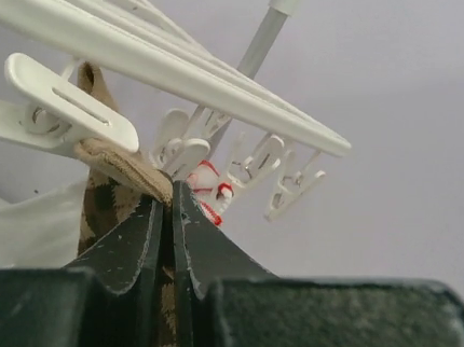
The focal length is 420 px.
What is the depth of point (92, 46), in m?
0.144
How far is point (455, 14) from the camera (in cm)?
52.6
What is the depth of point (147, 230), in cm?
9.6
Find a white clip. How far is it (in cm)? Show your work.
Location: (83, 118)
Opposite edges: (40, 150), (77, 88)
Apparent size = sqrt((77 - 40)^2 + (150 - 88)^2) = 72 px
Physical size: about 2.3 cm
Depth = focal length * physical size / apparent size = 420 * 2.3 / 72 = 13.4 cm
